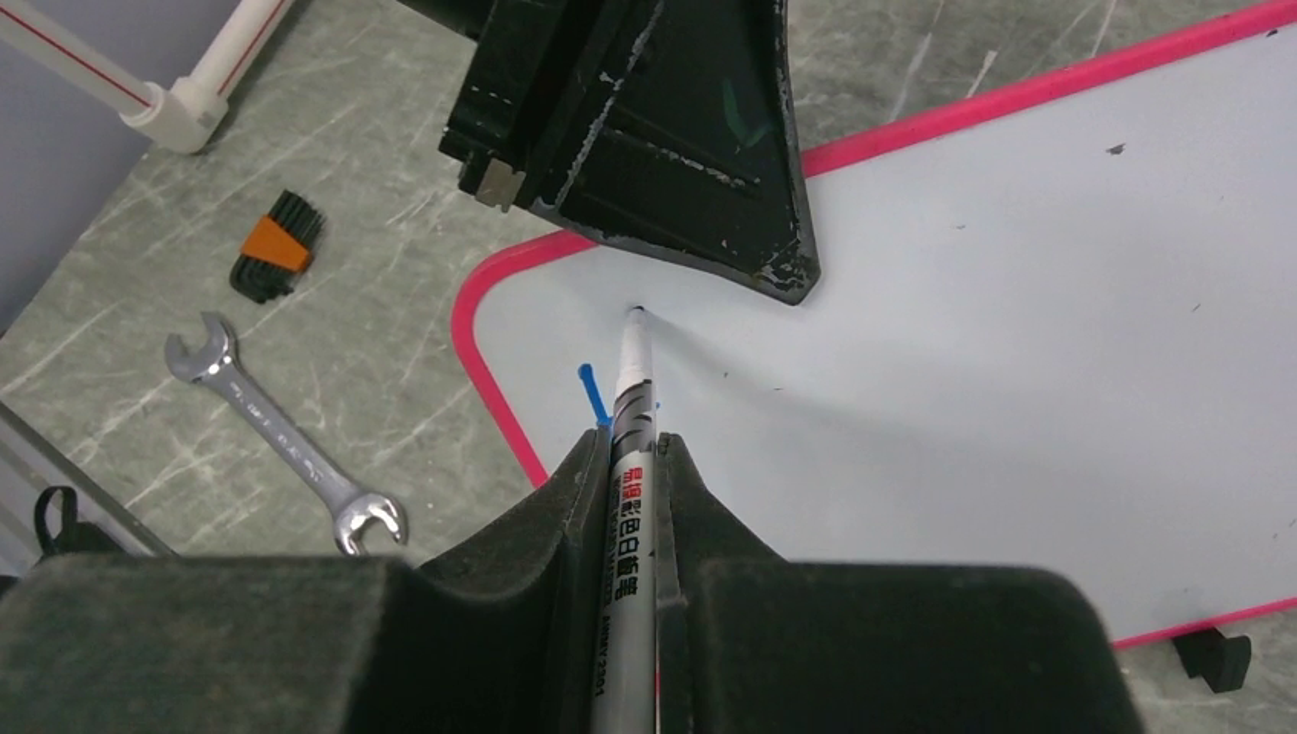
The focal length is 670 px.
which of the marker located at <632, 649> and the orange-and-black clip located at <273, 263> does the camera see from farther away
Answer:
orange-and-black clip
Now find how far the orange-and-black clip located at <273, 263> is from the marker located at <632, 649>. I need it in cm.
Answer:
45.3
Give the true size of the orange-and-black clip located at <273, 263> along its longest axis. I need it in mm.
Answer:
75
